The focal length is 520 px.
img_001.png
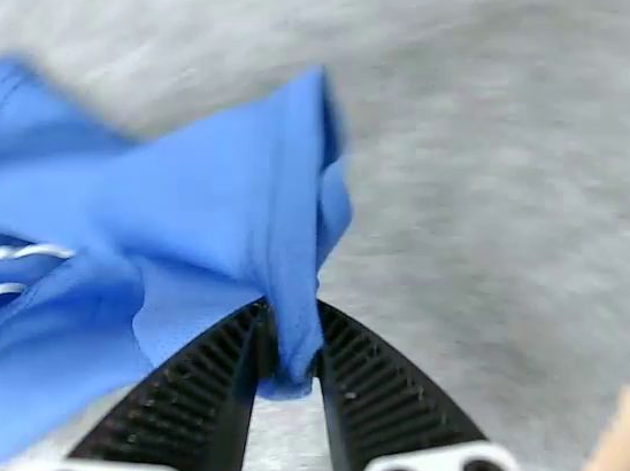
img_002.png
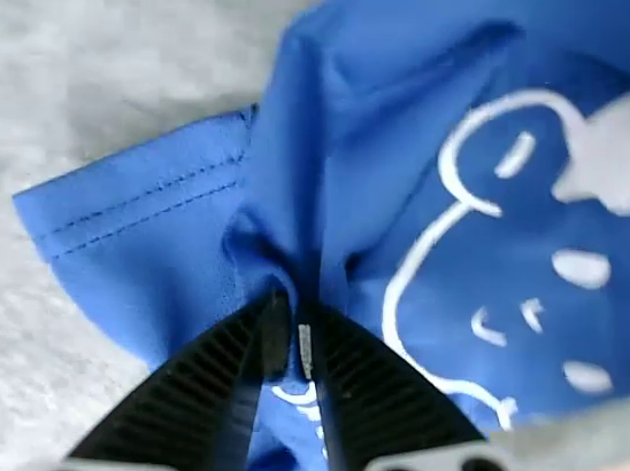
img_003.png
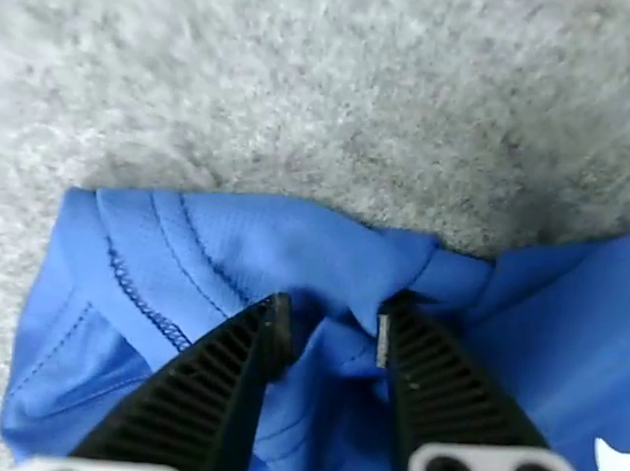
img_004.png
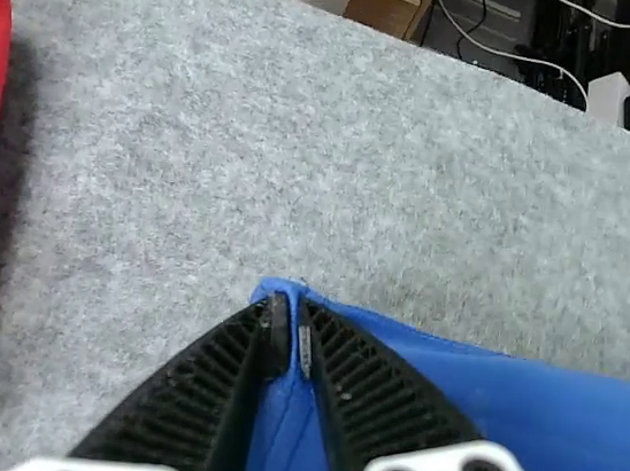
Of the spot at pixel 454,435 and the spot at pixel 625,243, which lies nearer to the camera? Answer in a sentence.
The spot at pixel 454,435 is nearer.
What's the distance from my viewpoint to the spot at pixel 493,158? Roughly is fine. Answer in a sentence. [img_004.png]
The depth is 28 cm.
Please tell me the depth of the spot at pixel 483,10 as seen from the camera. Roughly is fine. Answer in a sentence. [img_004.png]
It's 109 cm away.
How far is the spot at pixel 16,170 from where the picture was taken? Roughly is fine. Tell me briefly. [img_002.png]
Roughly 15 cm.
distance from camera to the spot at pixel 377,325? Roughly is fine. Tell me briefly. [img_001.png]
Looks like 28 cm.
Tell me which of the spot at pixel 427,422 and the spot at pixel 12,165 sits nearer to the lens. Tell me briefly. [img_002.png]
Going with the spot at pixel 427,422.
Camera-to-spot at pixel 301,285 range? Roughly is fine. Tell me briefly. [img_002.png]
Roughly 14 cm.
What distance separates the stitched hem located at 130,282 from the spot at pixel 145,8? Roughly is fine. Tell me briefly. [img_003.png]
Roughly 7 cm in a straight line.
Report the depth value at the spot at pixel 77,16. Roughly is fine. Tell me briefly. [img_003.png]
Estimated at 12 cm.
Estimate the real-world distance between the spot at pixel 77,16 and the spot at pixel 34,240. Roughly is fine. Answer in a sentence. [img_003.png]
That's roughly 6 cm.
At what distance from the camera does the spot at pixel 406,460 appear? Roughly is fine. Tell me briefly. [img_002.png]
Maybe 8 cm.
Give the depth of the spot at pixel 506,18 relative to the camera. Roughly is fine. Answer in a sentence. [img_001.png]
Its depth is about 25 cm.
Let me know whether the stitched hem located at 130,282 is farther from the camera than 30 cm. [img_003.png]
no
